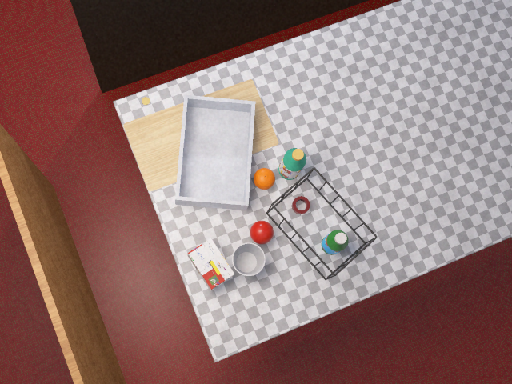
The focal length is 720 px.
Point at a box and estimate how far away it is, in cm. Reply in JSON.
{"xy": [210, 264], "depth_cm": 193.5}
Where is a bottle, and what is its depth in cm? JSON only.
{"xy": [334, 242], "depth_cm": 192.8}
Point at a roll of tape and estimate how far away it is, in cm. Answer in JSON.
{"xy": [305, 201], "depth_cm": 204.4}
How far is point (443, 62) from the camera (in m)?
2.191
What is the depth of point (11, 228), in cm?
264.7
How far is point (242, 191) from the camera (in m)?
2.046
